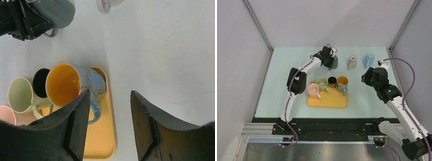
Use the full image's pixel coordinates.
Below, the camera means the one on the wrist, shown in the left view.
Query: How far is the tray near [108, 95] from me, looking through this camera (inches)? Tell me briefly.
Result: The z-distance from the camera to the tray near [108, 95] is 14.7 in.
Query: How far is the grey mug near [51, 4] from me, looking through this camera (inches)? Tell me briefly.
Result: The z-distance from the camera to the grey mug near [51, 4] is 14.7 in.
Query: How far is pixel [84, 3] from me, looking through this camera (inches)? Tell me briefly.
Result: The z-distance from the camera to pixel [84, 3] is 16.9 in.
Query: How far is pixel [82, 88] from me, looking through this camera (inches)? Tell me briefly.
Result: The z-distance from the camera to pixel [82, 88] is 11.0 in.
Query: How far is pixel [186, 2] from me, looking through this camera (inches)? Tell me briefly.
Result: The z-distance from the camera to pixel [186, 2] is 12.7 in.
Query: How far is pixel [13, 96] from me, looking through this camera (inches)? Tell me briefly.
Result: The z-distance from the camera to pixel [13, 96] is 15.8 in.
